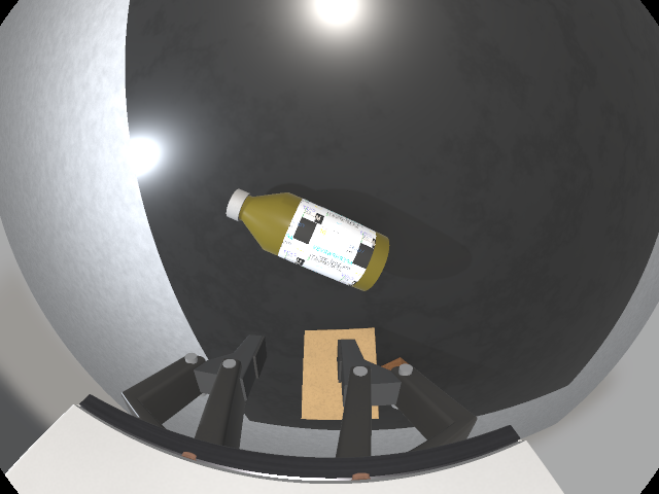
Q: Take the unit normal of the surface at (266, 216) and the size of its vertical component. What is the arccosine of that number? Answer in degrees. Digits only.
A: 39
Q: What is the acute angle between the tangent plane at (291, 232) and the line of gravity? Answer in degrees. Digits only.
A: 70
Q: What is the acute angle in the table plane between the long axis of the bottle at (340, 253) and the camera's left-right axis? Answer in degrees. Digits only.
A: 24
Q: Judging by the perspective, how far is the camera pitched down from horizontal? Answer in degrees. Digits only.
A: 62
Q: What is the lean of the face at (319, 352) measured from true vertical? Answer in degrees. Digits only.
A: 27
